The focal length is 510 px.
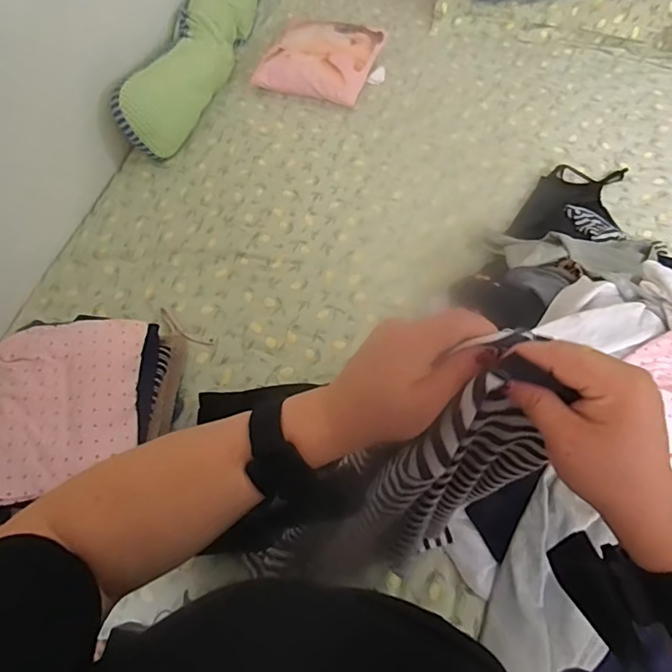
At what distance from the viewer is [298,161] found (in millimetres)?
1243

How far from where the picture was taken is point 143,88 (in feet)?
3.874

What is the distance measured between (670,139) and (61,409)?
58.10 inches

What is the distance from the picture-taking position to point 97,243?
1153mm

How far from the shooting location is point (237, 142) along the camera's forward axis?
1289mm

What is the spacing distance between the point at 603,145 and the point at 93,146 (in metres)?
1.288

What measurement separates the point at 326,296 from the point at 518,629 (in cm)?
64.7

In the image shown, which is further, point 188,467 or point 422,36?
point 422,36

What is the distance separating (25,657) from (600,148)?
1.440m

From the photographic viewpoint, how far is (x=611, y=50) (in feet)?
4.685

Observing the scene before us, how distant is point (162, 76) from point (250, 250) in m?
0.497

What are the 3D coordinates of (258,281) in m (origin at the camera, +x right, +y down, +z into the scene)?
(-0.163, -0.117, 1.081)

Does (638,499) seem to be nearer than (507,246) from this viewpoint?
Yes

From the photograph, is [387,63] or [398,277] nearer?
[398,277]

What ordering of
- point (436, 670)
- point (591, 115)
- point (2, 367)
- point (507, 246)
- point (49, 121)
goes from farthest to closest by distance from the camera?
point (591, 115)
point (49, 121)
point (507, 246)
point (2, 367)
point (436, 670)

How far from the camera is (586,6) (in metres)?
1.364

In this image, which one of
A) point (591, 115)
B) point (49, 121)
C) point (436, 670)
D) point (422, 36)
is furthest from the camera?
point (422, 36)

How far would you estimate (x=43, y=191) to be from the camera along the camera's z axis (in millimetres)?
1213

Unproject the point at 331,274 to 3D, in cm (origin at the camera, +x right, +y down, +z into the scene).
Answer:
(-0.8, -13.2, 107.4)

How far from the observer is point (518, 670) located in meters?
0.710

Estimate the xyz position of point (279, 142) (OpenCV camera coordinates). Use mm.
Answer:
(-142, -492, 1280)

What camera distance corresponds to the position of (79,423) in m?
0.773

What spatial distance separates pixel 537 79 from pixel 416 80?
33.9 cm
